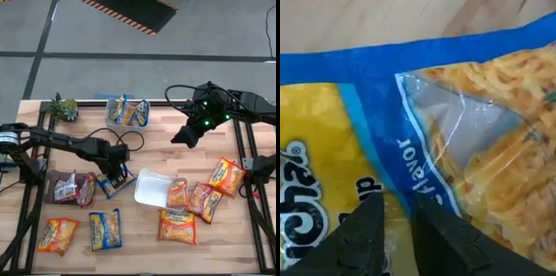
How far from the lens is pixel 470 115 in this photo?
3.82 inches

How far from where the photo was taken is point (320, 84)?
3.45 inches

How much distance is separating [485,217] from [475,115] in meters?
0.03

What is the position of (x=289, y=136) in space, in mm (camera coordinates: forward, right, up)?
(84, -36, 0)

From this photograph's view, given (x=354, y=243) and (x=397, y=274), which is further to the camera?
(x=397, y=274)

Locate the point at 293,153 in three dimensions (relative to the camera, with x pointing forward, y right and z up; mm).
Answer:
(85, -36, -5)

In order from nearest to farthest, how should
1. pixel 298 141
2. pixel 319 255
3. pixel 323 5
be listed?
pixel 319 255 < pixel 298 141 < pixel 323 5

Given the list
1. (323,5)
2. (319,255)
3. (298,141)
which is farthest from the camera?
(323,5)

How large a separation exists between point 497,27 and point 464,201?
0.07m

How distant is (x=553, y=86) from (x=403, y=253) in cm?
7.0

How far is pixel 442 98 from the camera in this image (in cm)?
9.5

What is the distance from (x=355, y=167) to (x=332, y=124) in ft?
0.05

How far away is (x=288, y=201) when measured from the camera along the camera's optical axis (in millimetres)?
87

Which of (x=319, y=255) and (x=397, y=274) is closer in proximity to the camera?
(x=319, y=255)

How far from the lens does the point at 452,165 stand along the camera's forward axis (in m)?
0.10

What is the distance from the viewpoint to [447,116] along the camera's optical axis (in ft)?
0.31

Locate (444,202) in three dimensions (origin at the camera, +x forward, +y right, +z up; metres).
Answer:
(0.097, 0.008, -0.020)

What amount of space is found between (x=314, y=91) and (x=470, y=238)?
57 mm

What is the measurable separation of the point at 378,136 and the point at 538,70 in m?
0.06

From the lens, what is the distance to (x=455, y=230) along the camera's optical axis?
7.7cm

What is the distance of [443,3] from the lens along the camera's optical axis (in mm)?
121

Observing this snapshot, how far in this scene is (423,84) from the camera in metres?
0.10

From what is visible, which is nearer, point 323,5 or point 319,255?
point 319,255
